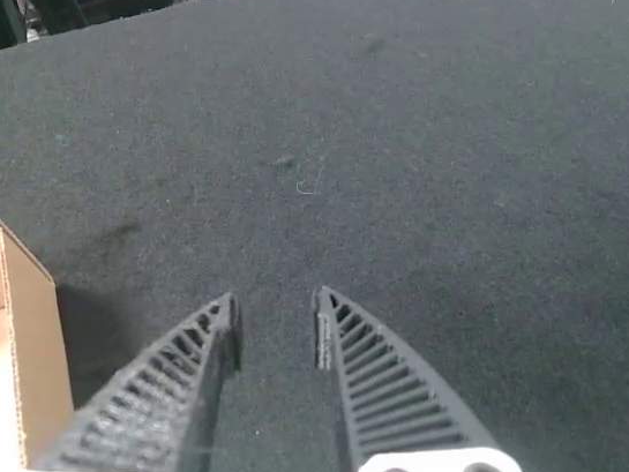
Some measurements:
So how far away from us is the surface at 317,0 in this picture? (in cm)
35.2 cm
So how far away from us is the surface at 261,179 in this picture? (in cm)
27.0 cm
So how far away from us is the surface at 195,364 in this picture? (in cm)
10.7 cm
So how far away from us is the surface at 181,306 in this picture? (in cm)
23.2 cm
